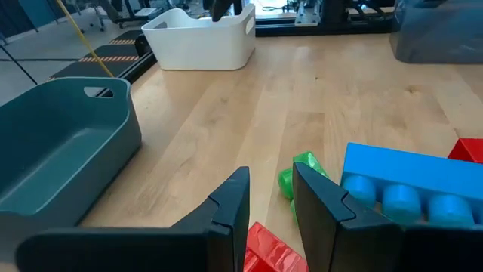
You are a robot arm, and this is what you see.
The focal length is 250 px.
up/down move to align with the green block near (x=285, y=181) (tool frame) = 5.4 centimeters down
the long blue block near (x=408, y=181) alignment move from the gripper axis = 12.0 centimeters to the right, 4.2 centimeters down
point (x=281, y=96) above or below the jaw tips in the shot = above
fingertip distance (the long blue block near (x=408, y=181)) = 14.7 centimeters
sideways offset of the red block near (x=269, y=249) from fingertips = 0.7 centimeters to the right
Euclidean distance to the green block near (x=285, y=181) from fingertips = 11.2 centimeters
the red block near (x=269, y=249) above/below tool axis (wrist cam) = 7.0 centimeters down
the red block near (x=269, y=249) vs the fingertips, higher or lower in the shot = lower
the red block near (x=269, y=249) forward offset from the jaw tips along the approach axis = 3.1 centimeters
